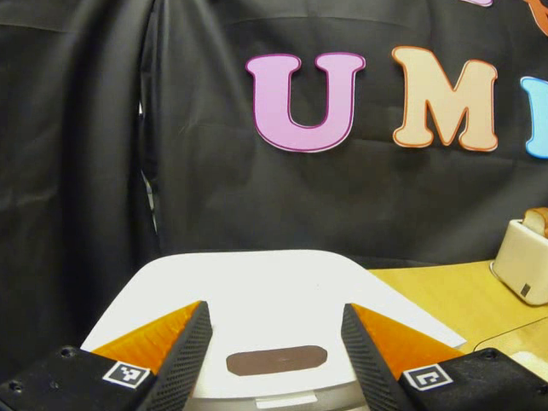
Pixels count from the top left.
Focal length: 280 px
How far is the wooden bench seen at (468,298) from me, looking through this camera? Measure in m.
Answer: 0.427 m.
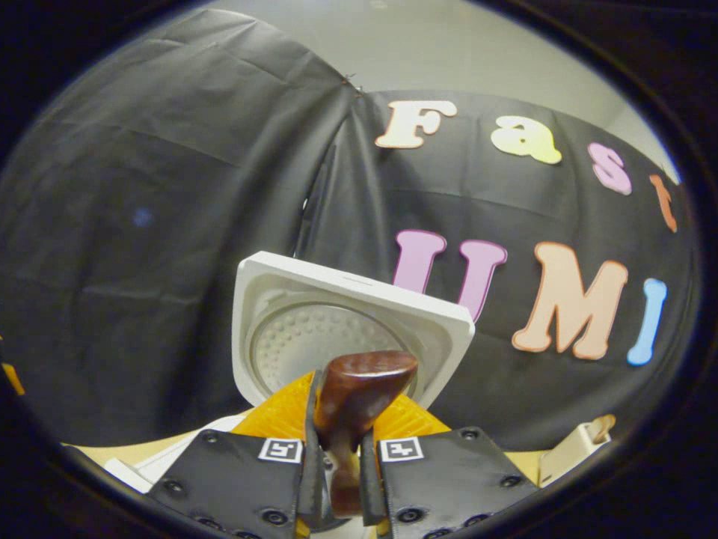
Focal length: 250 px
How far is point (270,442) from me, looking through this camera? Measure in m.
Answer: 0.059 m.
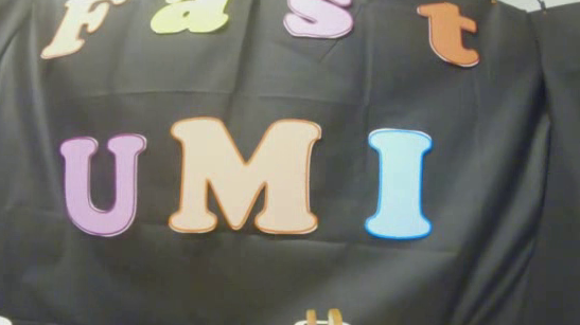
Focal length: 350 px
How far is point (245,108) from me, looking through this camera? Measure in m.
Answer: 0.857 m.
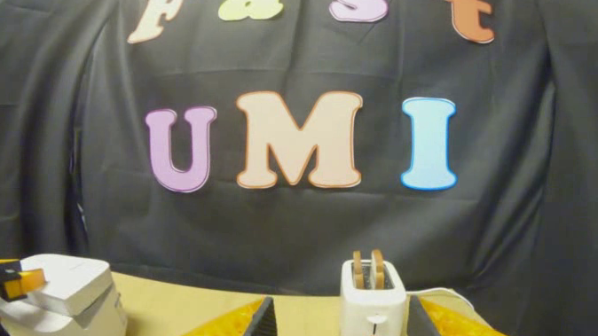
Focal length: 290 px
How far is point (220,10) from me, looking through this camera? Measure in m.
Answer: 0.837 m.
